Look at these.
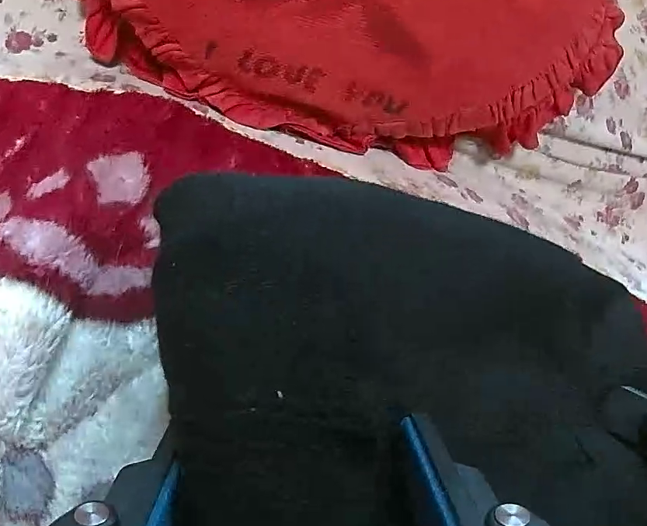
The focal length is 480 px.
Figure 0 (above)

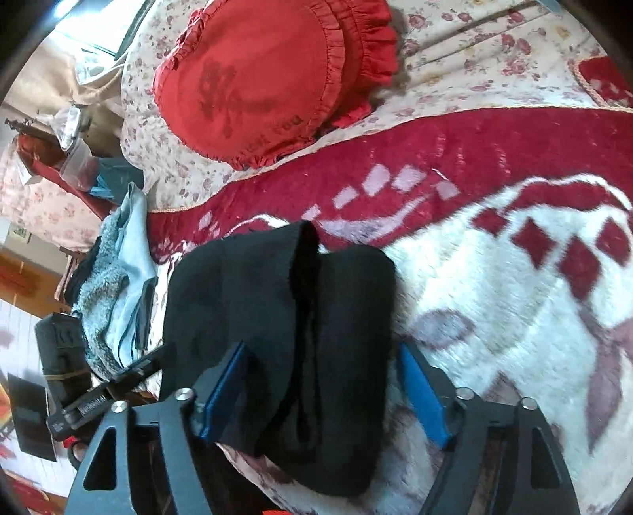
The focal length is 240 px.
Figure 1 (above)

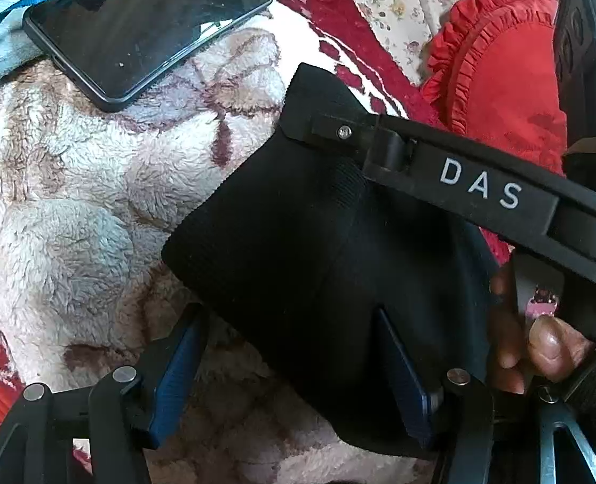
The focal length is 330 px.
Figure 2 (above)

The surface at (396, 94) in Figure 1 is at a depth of 0.27 m.
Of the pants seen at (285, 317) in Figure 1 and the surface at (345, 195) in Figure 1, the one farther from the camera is the surface at (345, 195) in Figure 1.
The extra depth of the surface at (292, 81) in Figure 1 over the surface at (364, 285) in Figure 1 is 0.12 m.
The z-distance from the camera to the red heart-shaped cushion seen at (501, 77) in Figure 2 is 0.31 m.
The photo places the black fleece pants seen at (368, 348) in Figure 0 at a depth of 0.12 m.
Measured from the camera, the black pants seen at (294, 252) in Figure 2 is 0.11 m away.
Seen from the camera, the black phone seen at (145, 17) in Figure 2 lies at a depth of 0.12 m.
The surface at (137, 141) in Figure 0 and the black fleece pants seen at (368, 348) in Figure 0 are 0.15 m apart.
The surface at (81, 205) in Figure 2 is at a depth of 0.11 m.
